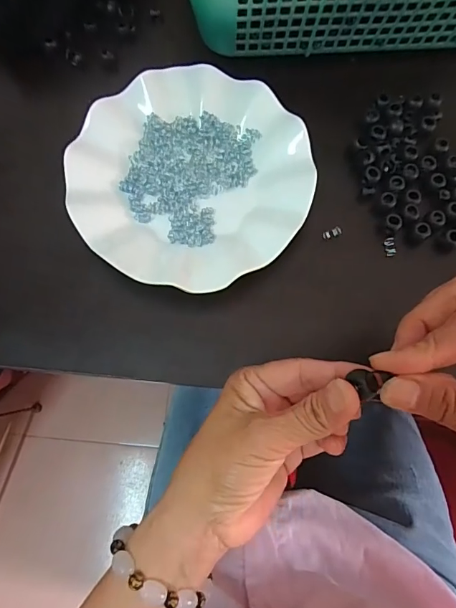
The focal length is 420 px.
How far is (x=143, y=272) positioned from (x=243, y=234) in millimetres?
81

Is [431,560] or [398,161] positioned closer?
[398,161]

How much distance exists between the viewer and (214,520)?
21.2 centimetres

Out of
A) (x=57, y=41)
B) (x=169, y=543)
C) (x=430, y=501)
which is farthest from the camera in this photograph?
(x=430, y=501)

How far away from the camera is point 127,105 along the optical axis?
33.9cm

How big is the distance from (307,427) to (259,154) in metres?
0.224

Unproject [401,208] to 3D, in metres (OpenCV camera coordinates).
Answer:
(0.135, -0.074, 0.322)

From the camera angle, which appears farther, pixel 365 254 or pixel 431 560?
pixel 431 560

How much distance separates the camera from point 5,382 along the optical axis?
95.4cm

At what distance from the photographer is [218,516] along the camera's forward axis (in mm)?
210

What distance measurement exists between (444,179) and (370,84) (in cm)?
11.7

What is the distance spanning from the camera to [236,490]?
0.209m

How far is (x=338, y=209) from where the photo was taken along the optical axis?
1.114 ft

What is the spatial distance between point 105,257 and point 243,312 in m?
0.111

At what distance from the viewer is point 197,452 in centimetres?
22.1

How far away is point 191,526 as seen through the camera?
21.3 cm

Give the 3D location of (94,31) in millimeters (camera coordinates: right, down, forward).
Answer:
(-119, -243, 371)

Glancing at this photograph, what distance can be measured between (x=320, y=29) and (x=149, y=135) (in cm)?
16.3

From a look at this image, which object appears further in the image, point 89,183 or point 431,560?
point 431,560

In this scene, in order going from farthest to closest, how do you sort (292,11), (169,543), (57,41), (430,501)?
1. (430,501)
2. (57,41)
3. (292,11)
4. (169,543)

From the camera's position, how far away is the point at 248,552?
32.1cm

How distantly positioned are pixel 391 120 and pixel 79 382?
0.888 meters

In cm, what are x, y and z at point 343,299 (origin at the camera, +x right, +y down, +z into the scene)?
(9.1, -0.4, 32.6)
